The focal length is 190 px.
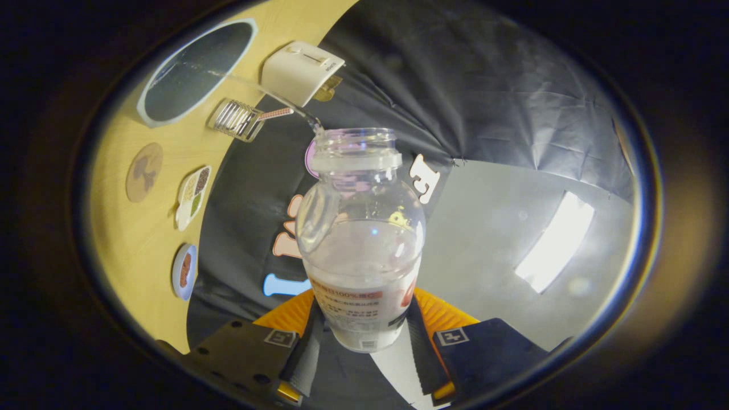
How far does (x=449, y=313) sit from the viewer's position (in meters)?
0.089

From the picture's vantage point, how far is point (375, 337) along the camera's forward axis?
0.103 m

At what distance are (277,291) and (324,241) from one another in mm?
949

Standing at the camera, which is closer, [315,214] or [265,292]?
[315,214]

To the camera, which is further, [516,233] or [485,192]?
[485,192]

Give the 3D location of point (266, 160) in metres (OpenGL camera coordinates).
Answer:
(-0.409, 0.236, -0.644)

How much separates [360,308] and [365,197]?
63 millimetres

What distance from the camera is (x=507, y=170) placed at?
1218 millimetres

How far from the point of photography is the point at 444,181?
4.777 feet

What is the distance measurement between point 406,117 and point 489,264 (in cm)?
134.2

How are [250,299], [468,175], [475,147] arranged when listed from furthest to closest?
1. [468,175]
2. [475,147]
3. [250,299]

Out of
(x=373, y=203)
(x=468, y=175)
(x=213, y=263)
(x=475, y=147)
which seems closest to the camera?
(x=373, y=203)

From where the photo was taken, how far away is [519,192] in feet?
3.733

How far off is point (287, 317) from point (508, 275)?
1563mm

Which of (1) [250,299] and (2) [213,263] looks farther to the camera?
(1) [250,299]

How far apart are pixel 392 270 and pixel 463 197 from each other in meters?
1.566

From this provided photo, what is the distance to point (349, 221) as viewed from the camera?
0.077 metres

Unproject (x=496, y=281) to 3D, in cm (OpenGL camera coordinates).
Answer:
(98.7, -61.3, -110.7)

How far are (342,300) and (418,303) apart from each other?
0.055 m

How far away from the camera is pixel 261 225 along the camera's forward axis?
69.2cm

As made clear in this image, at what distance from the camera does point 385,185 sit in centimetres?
8.1

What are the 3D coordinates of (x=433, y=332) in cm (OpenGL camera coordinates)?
(3.3, -7.2, -7.4)

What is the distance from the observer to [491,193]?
50.48 inches
